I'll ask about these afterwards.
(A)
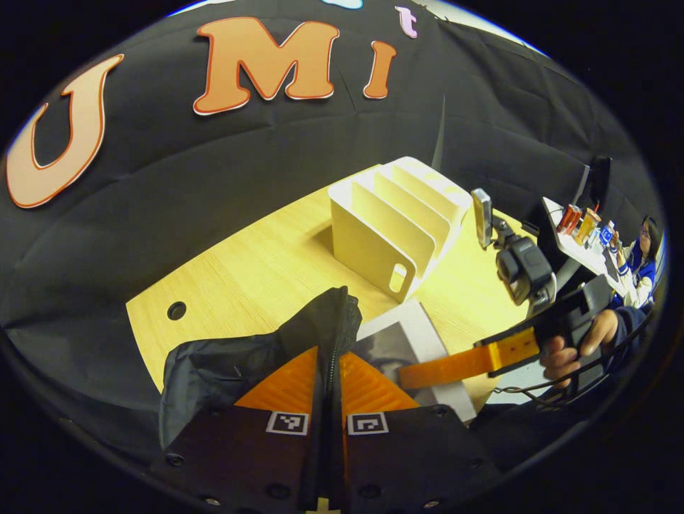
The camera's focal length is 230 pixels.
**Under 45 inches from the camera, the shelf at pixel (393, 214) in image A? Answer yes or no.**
yes

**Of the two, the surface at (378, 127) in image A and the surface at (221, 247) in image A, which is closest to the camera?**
surface at (221, 247) in image A

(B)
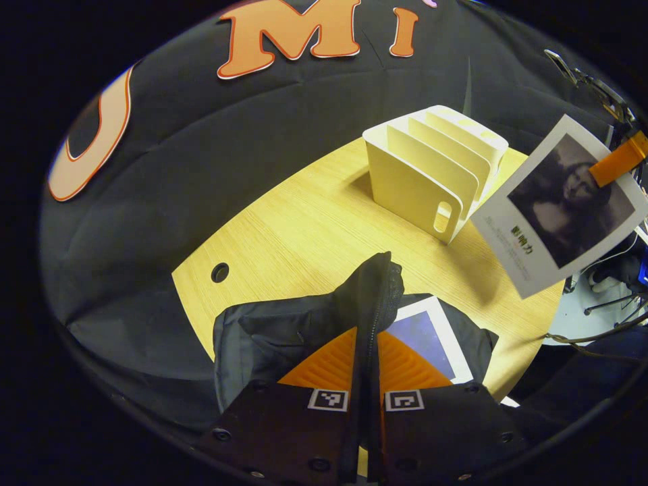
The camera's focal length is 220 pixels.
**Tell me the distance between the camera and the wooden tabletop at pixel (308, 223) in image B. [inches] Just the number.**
20.4

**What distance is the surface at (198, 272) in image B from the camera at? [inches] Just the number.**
20.2

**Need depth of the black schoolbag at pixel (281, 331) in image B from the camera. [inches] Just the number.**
11.9

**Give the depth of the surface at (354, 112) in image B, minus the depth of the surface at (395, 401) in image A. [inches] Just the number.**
19.5

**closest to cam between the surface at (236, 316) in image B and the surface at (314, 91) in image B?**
surface at (236, 316) in image B

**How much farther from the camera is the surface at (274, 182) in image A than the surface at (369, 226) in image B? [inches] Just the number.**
5.4

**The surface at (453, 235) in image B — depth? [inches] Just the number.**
14.4

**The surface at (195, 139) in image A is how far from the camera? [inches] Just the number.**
13.4

